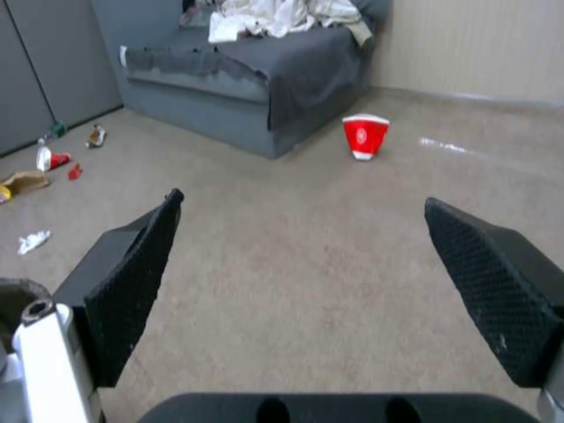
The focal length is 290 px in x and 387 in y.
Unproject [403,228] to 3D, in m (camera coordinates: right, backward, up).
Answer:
(0.299, -0.715, -0.025)

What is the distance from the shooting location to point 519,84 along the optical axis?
109.2cm

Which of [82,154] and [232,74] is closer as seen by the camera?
[232,74]

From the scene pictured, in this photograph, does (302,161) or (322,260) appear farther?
(302,161)

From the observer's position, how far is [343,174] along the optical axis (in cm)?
93.4

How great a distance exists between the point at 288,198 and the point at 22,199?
1.112m

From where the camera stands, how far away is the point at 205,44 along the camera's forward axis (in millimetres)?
1160

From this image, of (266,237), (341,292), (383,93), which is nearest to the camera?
(341,292)

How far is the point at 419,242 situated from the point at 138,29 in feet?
5.766

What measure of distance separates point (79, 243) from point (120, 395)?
52.4 centimetres

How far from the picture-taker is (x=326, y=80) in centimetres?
108.8

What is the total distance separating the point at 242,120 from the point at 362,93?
0.666 meters

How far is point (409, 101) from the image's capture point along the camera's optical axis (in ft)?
4.227

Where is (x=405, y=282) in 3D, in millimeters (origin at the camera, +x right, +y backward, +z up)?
(253, -596, -106)

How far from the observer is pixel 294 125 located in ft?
3.491

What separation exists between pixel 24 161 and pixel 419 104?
194.7 centimetres

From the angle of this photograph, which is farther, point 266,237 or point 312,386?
point 266,237

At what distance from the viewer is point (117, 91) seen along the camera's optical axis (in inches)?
73.24

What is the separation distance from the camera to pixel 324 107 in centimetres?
117.2

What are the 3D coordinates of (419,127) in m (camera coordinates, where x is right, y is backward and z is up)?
(0.518, -1.089, 0.248)

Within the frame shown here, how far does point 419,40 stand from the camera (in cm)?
125.1

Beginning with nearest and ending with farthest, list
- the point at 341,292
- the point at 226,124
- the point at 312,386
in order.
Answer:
the point at 312,386
the point at 341,292
the point at 226,124

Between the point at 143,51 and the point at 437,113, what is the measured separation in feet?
4.393
